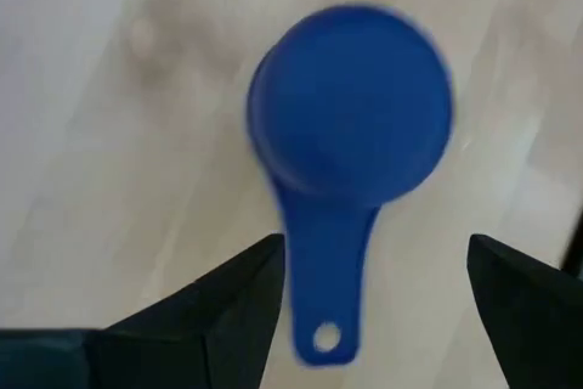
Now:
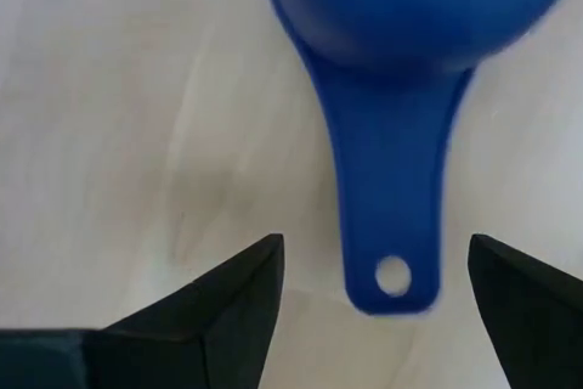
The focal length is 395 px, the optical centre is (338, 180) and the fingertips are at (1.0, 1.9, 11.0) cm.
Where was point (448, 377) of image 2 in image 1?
out of view
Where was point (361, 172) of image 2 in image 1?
[306, 263]
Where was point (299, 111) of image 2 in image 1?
[264, 215]
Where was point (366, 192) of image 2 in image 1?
[308, 278]
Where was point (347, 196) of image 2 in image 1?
[296, 280]
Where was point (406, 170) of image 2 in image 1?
[336, 263]
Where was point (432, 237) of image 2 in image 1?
[355, 311]
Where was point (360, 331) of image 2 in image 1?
[301, 379]
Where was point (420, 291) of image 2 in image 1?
[346, 349]
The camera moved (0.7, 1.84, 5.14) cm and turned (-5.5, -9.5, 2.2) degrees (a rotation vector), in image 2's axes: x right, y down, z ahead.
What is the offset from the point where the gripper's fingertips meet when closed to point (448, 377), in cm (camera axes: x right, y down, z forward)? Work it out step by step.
Match in image 1: out of view, so can't triangulate
Depth by eye: about 14.3 cm
Right of the camera = (x - centre x) * depth / focal length = (448 - 338) * 14.3 / 395 = 4.0 cm
Down from the camera = (y - centre y) * depth / focal length = (377 - 180) * 14.3 / 395 = 7.1 cm
Offset = (right, down, depth) - fingertips = (4.0, 7.1, 14.3) - (1.0, 1.9, 11.0) = (3.0, 5.2, 3.3) cm
If I closed now, would that point be between the fingertips? no
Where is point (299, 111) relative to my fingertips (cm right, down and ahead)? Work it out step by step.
Match in image 1: (264, 215)
Lens distortion: small
With the camera's turn undone = (264, 215) rotated by (5.5, 9.5, -2.2) degrees = (331, 178)
Disparity in y = 178 - 111 = 67 px
Pixels from centre = 178 - 180 = -2 px
Depth = (focal length * move down - pixels from centre * move ahead) / disparity = (395 * 1.84 - (-2) * 5.14) / 67 = (726.8 - (-10.28)) / 67 = 737.08 / 67 = 11.0 cm
Right of the camera = (x - centre x) * depth / focal length = (299 - 338) * 11.0 / 395 = -1.1 cm
Down from the camera = (y - centre y) * depth / focal length = (111 - 180) * 11.0 / 395 = -1.9 cm
Offset = (right, down, depth) - fingertips = (-1.1, -1.9, 11.0) - (1.0, 1.9, 11.0) = (-2.1, -3.8, 0.0) cm
If I closed now, would that point be between the fingertips? no
